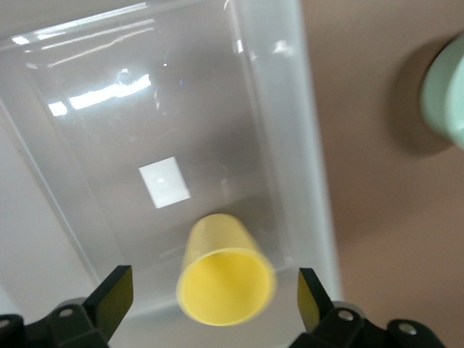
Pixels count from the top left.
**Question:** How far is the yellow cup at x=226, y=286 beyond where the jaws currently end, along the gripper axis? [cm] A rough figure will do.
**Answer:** 9 cm

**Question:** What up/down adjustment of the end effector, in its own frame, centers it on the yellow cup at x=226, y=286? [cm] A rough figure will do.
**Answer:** down 5 cm

